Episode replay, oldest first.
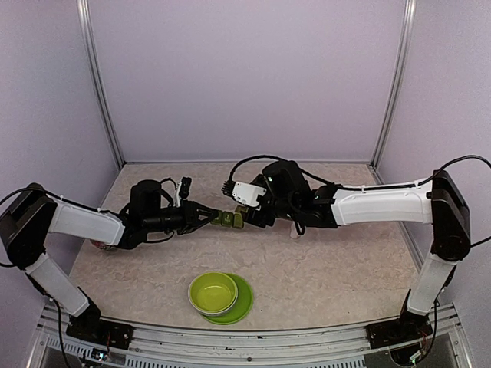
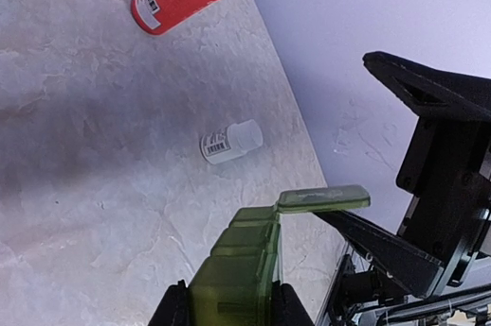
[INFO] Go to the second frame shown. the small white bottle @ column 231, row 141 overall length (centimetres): 6
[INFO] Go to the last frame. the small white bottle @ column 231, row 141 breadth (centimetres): 3
